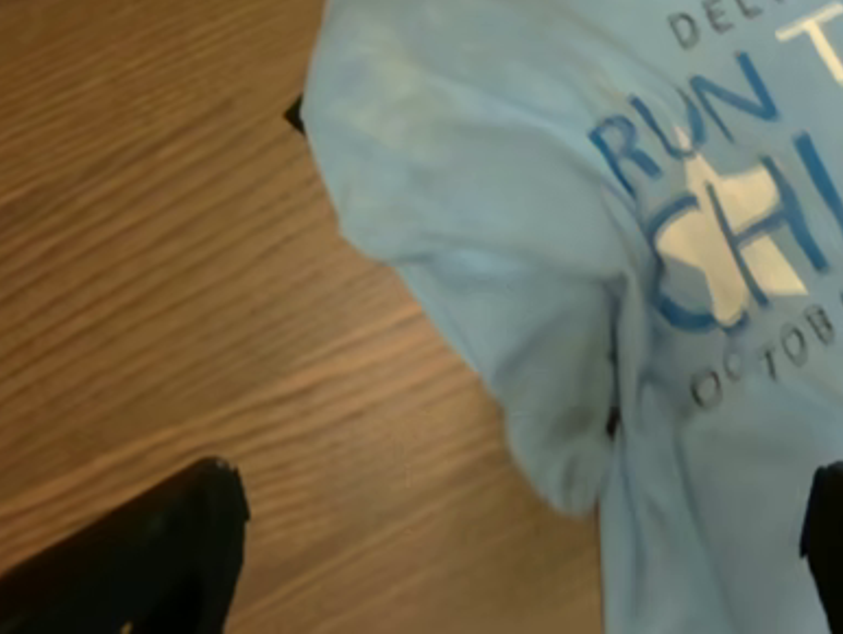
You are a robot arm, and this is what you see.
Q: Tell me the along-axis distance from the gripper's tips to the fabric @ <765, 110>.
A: About 22.4 cm, forward only.
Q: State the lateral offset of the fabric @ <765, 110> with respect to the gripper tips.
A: My estimate is 10.0 cm right.
